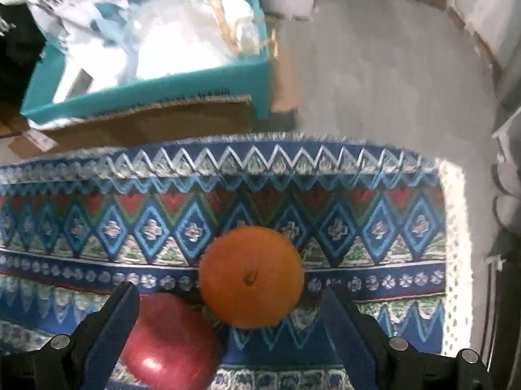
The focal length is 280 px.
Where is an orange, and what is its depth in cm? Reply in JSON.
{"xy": [250, 269], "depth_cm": 15.0}
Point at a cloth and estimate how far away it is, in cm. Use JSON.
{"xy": [71, 225], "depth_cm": 21.8}
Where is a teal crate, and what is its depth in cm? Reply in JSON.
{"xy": [245, 78], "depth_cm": 28.5}
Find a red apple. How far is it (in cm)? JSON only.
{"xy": [173, 348], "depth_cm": 13.9}
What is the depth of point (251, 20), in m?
0.267
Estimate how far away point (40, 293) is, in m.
0.215
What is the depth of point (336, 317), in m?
0.094
